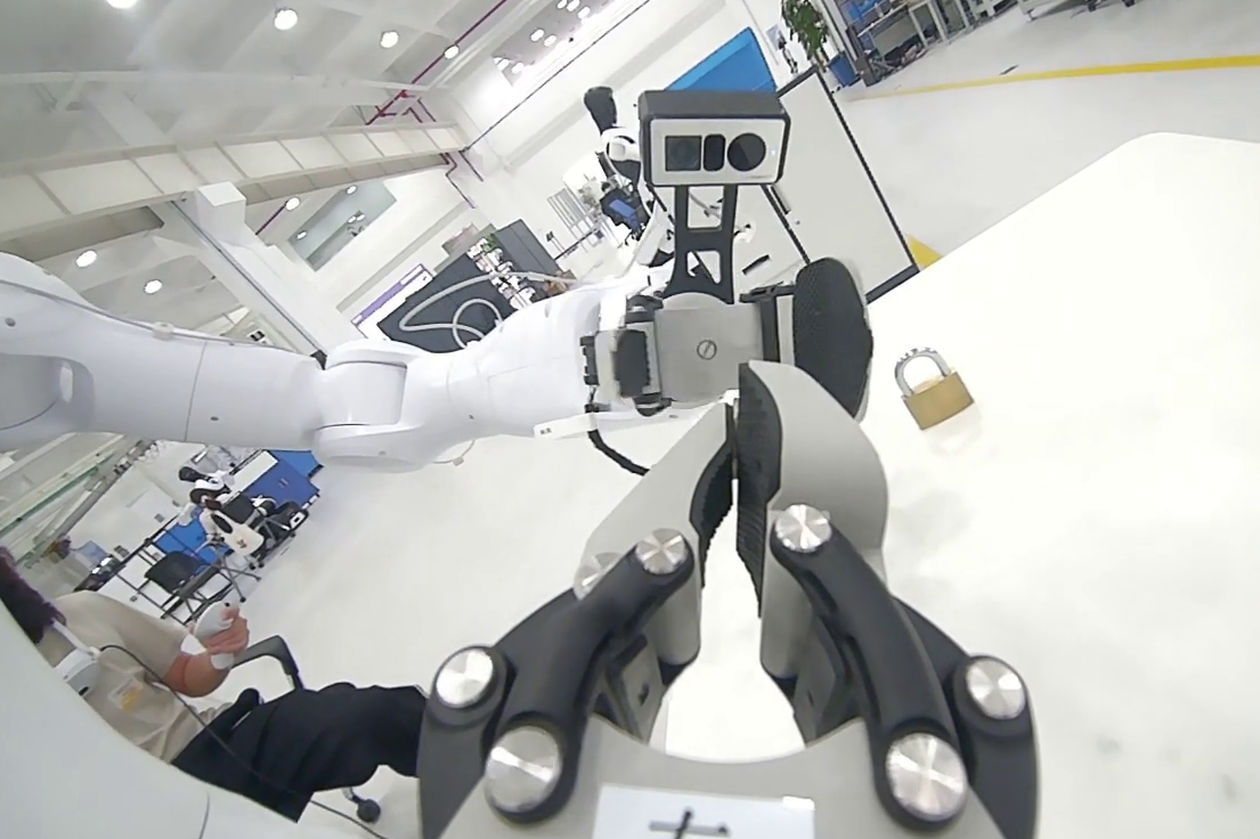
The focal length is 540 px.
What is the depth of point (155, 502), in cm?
458.9
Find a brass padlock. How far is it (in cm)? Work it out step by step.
Location: (934, 400)
Edge pixels: (905, 398), (954, 370)
Size in the image = sqrt((954 - 905)^2 + (398 - 370)^2) = 56 px
Physical size: about 4.0 cm
Distance from the camera = focal length * physical size / size in the image = 540 * 4.0 / 56 = 38.6 cm
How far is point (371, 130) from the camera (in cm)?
596.0
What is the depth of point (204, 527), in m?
4.62
